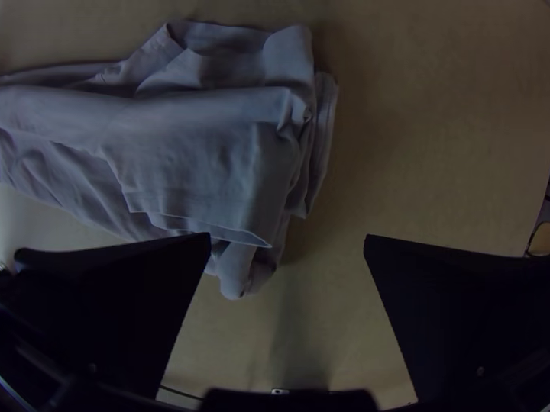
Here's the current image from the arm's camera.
Q1. For my depth test, please say which of the spot at pixel column 163, row 188 and the spot at pixel column 257, row 324 is the farther object. Answer in a sentence.
A1. The spot at pixel column 257, row 324 is the more distant one.

Q2. Compute the depth difference, the spot at pixel column 170, row 369 minus the spot at pixel column 85, row 50. Answer in a sentence.
A2. The spot at pixel column 170, row 369 is 0.17 meters farther back.

Q3. Let me know the depth of the spot at pixel column 402, row 335. Answer in a sentence.
A3. It's 0.08 meters away.

Q4. Would you say the spot at pixel column 493, row 220 is behind the spot at pixel column 412, row 61, depth-wise, from the camera's view? Return a boolean.
A4. True

